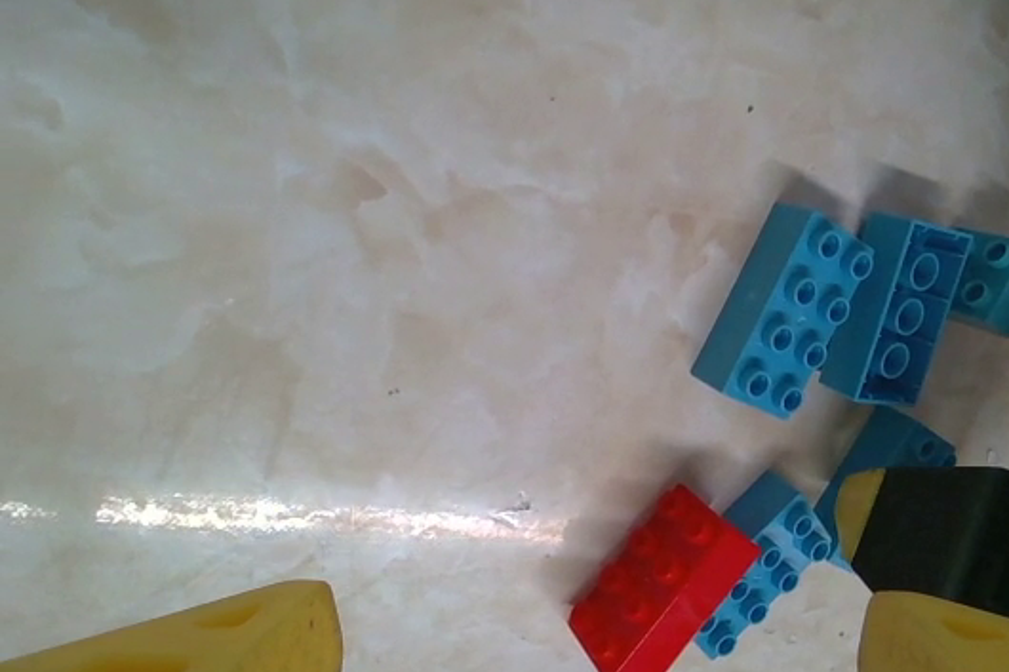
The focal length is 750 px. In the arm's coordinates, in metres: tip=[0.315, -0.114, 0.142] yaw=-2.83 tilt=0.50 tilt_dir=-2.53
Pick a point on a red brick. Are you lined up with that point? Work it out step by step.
Red brick: pixel (667, 583)
Where the gripper would land: (379, 346)
Error right in the picture: about 0.077 m
Error up in the picture: about -0.083 m
Picture right, in the arm's axes = (cos(yaw), sin(yaw)) = (cos(-2.83), sin(-2.83)) = (-0.952, -0.307)
Picture up, in the arm's axes = (-sin(yaw), cos(yaw)) = (0.307, -0.952)
Move = error right * picture right + error up * picture up = 0.077 * (-0.952, -0.307) + (-0.083) * (0.307, -0.952) = (-0.099, 0.055) m
Target = tip + move = (0.315, -0.114) + (-0.099, 0.055) = (0.216, -0.059) m
Length of the move = sqrt((-0.099)^2 + 0.055^2) = 0.113 m
Lined up (within 0.02 m)? 0.113 >= 0.02, so no
